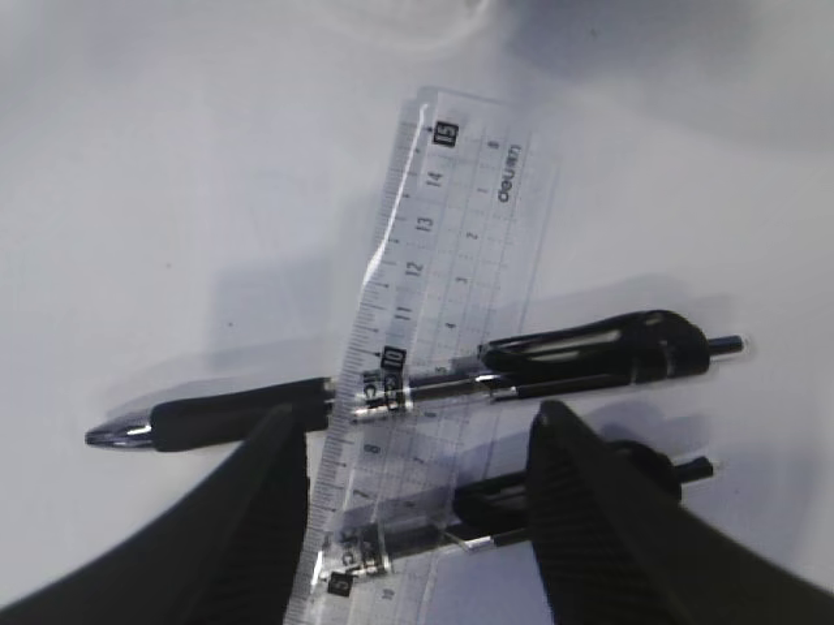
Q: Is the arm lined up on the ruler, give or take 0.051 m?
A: Yes
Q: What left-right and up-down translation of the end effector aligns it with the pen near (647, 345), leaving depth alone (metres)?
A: You point straight at the pen near (647, 345) after moving 0.053 m to the right and 0.002 m up.
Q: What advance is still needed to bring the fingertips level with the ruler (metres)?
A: The gripper's remaining advance to be level with the ruler is 0.048 m.
